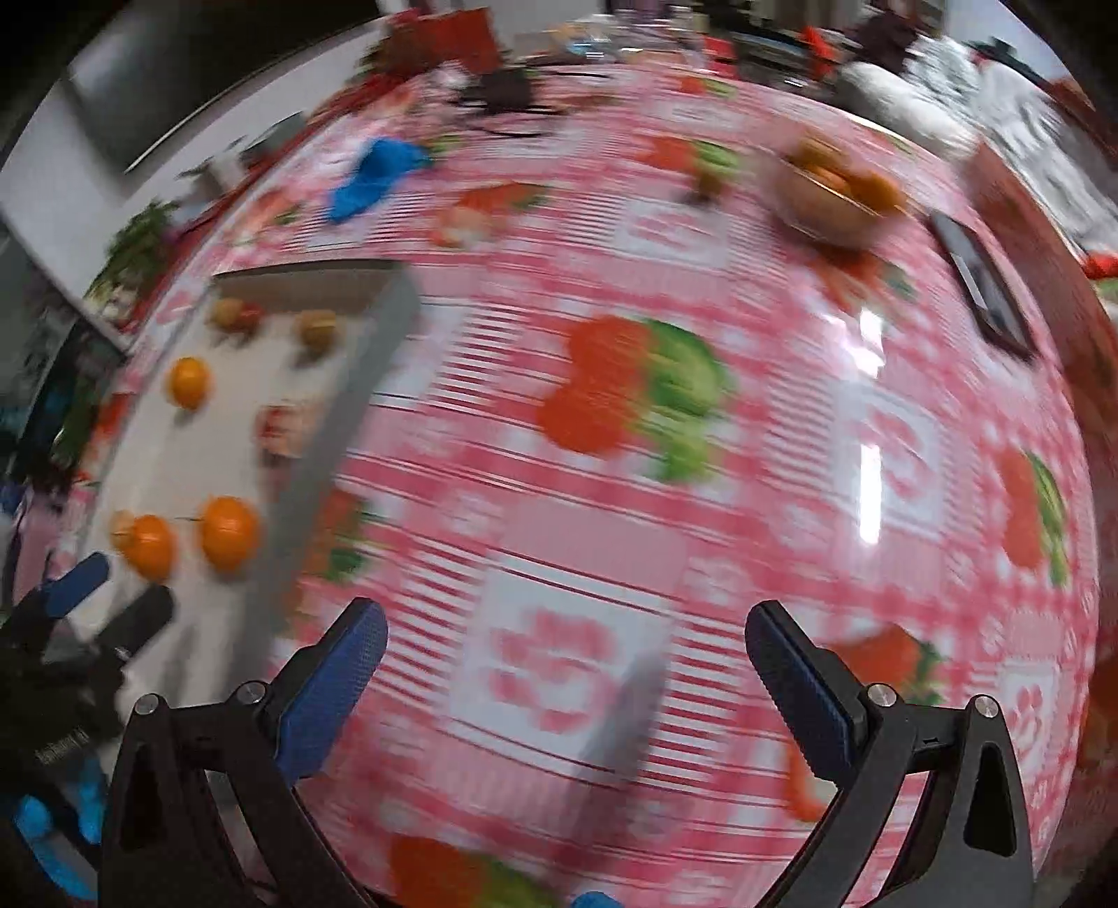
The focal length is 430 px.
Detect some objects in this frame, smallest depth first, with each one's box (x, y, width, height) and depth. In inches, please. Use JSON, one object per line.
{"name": "orange fruit", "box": [198, 496, 61, 77], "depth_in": 5.8}
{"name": "orange fruit", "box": [806, 167, 44, 30], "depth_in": 7.4}
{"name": "orange fruit", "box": [789, 135, 56, 38], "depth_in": 7.6}
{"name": "blue cloth", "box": [328, 137, 102, 87], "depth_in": 10.5}

